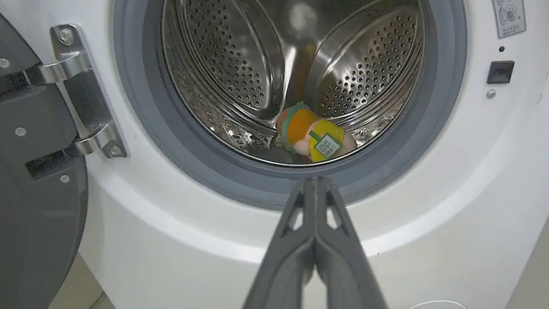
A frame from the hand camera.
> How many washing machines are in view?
Just one
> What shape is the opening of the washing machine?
Round
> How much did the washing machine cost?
The photo can't show what the washing machine cost.
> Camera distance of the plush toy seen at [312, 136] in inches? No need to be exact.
24 inches
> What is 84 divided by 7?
84 divided by 7 is 12.
